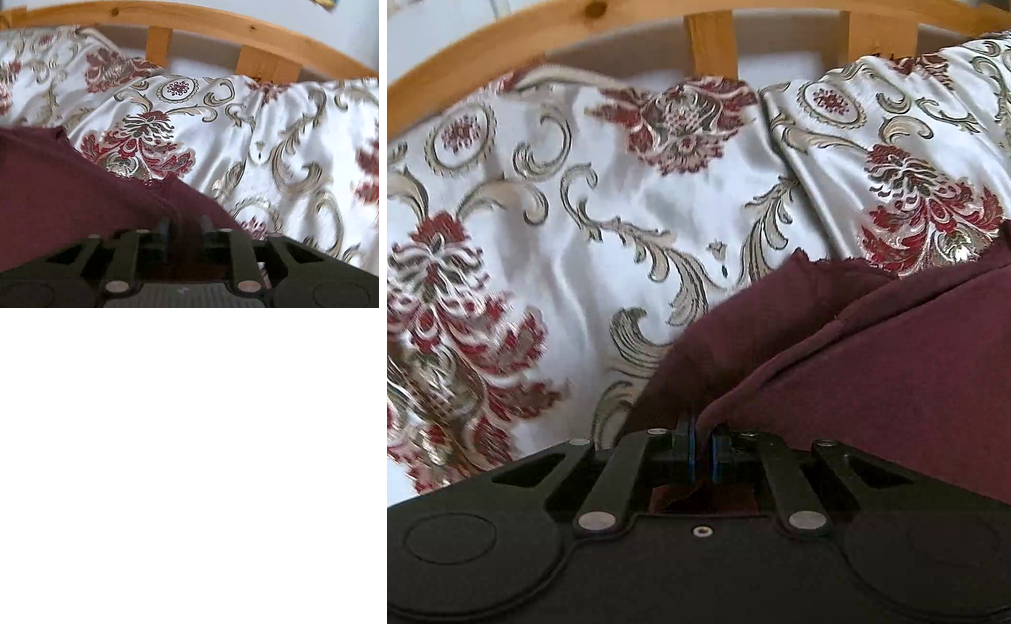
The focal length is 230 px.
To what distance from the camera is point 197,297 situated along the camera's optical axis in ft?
0.164

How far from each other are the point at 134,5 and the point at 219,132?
34.1 centimetres

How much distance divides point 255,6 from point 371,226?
1.459 feet

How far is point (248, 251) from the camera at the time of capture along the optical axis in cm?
7.4

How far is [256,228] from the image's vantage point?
0.676ft

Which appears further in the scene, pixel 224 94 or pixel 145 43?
pixel 145 43

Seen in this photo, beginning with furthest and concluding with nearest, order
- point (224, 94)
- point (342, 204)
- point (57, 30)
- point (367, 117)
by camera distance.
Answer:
1. point (57, 30)
2. point (224, 94)
3. point (367, 117)
4. point (342, 204)

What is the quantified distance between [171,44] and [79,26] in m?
0.233

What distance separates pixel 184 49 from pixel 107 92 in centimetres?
18.5

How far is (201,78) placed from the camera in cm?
39.9

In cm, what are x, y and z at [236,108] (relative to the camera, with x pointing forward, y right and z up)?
(31.9, 6.8, 6.7)

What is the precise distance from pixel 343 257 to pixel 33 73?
1.845 feet

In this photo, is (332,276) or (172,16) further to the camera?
(172,16)

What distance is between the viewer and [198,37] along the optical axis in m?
0.413

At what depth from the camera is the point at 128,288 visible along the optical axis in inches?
2.03

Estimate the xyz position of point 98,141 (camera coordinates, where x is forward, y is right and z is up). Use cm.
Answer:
(27.2, -11.7, 1.6)

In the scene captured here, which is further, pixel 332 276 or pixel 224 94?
pixel 224 94

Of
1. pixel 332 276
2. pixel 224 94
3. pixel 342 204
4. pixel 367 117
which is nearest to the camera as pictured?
pixel 332 276

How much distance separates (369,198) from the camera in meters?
0.178

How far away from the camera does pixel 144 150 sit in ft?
0.834

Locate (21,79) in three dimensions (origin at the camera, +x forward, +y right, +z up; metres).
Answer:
(0.339, -0.333, 0.157)

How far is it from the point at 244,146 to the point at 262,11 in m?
0.333

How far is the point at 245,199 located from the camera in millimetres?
223
